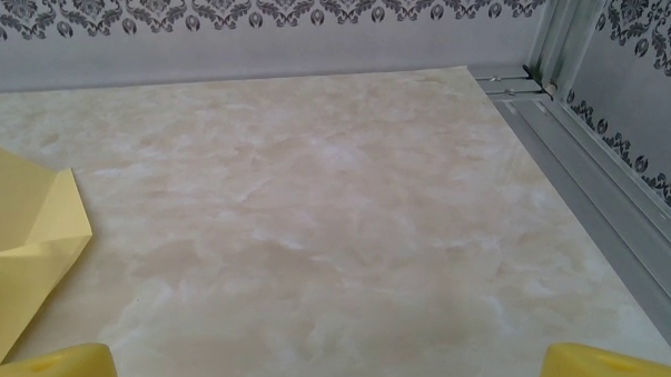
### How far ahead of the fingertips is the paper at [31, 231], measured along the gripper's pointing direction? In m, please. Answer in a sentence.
In the pointing direction, the distance still to close between the jaws and the paper at [31, 231] is 0.161 m.

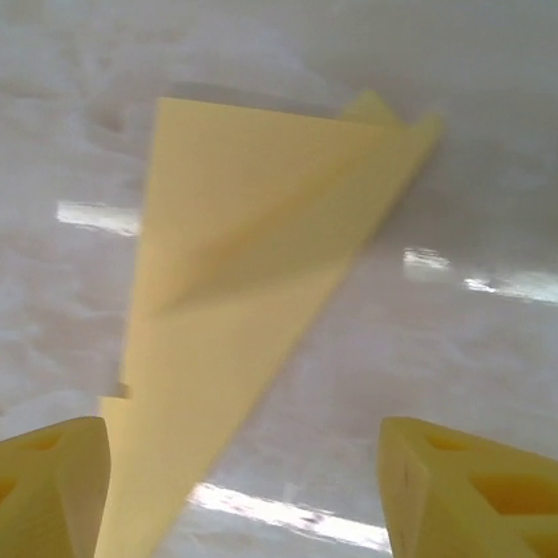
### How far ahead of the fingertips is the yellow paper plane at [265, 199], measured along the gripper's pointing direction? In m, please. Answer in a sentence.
In the pointing direction, the distance still to close between the jaws and the yellow paper plane at [265, 199] is 0.085 m.

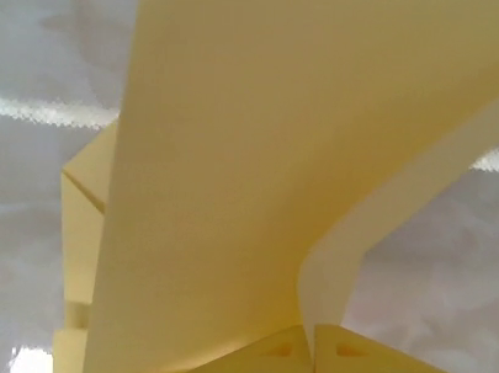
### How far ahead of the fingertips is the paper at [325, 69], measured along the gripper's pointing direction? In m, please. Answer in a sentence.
In the pointing direction, the distance still to close between the jaws and the paper at [325, 69] is 0.048 m.

